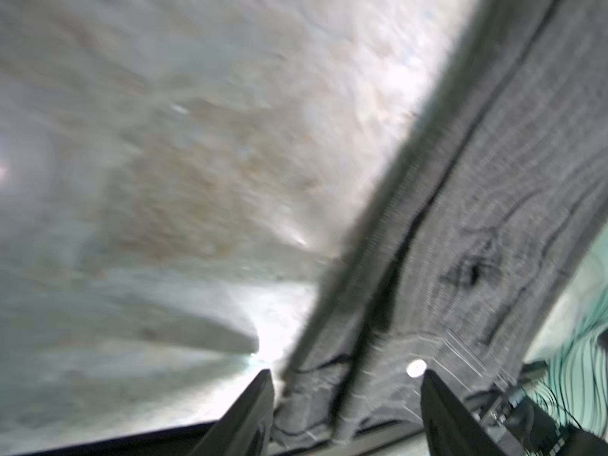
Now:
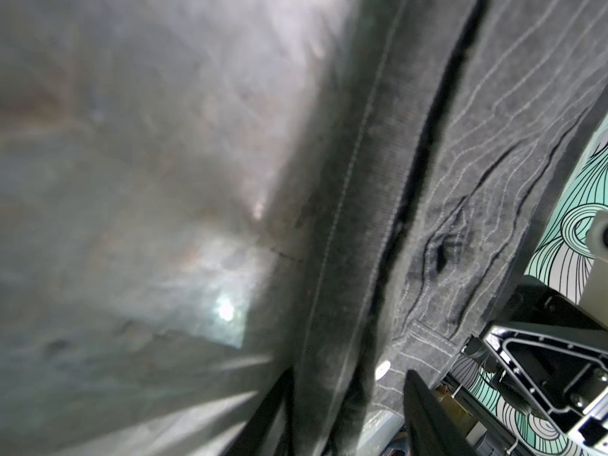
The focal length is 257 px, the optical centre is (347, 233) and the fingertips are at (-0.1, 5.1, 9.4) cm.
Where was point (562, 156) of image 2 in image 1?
[590, 216]
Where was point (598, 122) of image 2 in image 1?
out of view
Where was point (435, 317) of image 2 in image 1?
[467, 331]
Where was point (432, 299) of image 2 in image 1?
[466, 314]
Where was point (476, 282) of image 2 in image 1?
[505, 310]
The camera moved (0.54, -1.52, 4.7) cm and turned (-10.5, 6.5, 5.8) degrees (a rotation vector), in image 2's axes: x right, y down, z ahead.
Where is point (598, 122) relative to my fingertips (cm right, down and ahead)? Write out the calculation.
Same point in image 1: out of view, so can't triangulate
Estimated depth ≈ 14.8 cm
Right of the camera ≈ 14.5 cm
Down from the camera ≈ -6.0 cm
Offset = (right, down, depth) - fingertips = (14.5, -6.0, 14.8) - (-0.1, 5.1, 9.4) = (14.6, -11.1, 5.4) cm
Would the fingertips close on that exact spot? no
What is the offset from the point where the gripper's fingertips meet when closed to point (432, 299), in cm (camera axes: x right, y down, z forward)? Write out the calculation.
Same point in image 1: (466, 314)
Lens distortion: small, but non-square pixels can throw off triangulation
Estimated depth ≈ 12.6 cm
Right of the camera ≈ 4.2 cm
Down from the camera ≈ 3.0 cm
Offset = (right, down, depth) - fingertips = (4.2, 3.0, 12.6) - (-0.1, 5.1, 9.4) = (4.3, -2.1, 3.2) cm
Would the fingertips close on that exact spot? no
